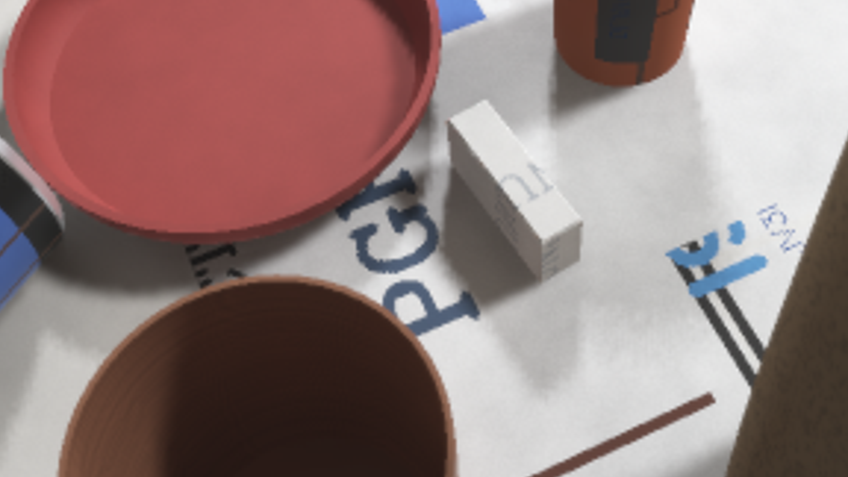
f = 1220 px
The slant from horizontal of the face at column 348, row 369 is 87°.
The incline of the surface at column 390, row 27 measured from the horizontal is 1°.
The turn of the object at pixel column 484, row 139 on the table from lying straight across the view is 59°.
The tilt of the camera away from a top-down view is 29°.
